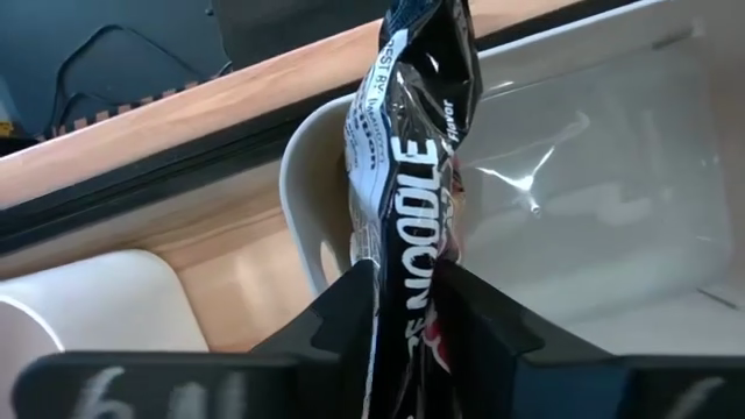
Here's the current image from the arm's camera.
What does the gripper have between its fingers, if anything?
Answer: It is holding a shiny, mostly black packet with the word "NOODLE" on it.
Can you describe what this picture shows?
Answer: A gripper with dark fingers holds a shiny black noodle packet above a light wooden surface with pale containers on it.
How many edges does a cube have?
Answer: 12 edges
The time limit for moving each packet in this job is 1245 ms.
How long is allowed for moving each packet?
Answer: Each packet may take up to 1245 ms to move.
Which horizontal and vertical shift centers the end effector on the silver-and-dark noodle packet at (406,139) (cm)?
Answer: 0.3 cm left; 4.1 cm up
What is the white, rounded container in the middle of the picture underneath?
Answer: It is underneath the shiny packet held by the gripper.
